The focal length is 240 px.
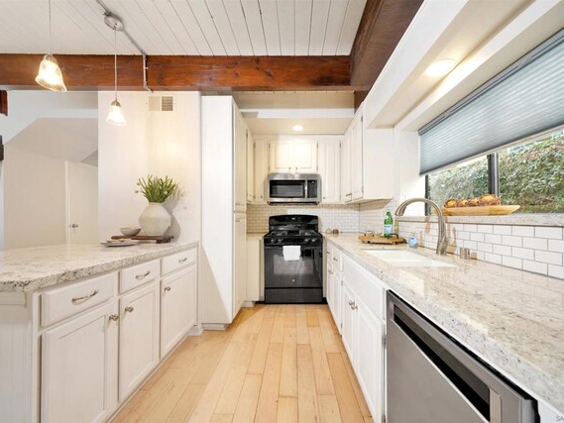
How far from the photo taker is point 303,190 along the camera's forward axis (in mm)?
3276

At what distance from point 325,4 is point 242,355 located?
2.72m

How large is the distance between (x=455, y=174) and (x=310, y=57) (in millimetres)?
1647

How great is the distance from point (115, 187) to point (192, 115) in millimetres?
1023

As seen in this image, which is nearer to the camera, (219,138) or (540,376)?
(540,376)

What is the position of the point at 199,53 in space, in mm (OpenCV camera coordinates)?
(-770, -1488, 2293)

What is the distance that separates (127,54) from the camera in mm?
2324

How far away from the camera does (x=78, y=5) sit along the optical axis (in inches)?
70.1

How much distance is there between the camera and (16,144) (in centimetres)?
330

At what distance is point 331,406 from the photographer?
1422 millimetres

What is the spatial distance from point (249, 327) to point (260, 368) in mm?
677

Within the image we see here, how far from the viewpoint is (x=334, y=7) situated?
5.61 ft

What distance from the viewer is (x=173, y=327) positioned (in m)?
1.93

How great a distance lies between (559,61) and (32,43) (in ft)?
12.1

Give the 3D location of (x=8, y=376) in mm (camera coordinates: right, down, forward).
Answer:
(-1012, 614, 923)

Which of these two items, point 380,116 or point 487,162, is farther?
point 380,116

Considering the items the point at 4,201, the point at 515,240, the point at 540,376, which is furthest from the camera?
the point at 4,201

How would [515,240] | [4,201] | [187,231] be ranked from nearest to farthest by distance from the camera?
[515,240]
[187,231]
[4,201]

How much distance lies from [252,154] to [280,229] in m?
1.09

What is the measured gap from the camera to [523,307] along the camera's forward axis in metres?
0.59

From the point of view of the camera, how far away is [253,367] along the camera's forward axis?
181cm

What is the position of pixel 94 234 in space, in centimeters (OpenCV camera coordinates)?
(-344, 42, 454)

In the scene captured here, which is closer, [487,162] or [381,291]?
[381,291]
